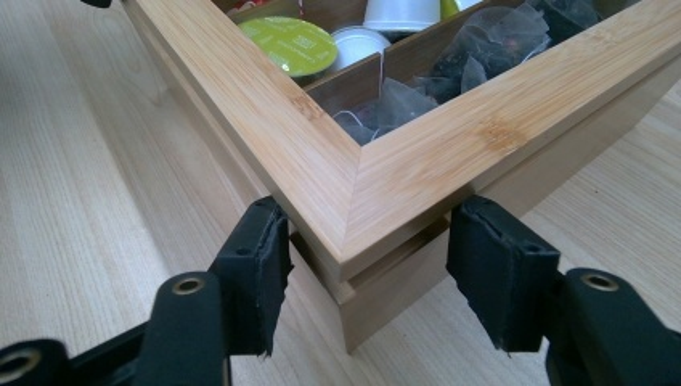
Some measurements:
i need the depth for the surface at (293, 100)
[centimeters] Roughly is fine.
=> 10 centimeters
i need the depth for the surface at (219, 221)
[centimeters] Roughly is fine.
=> 19 centimeters
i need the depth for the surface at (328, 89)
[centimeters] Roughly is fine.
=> 15 centimeters
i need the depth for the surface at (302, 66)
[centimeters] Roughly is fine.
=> 16 centimeters
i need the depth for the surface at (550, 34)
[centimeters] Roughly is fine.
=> 17 centimeters
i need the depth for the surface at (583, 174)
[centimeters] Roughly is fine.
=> 20 centimeters
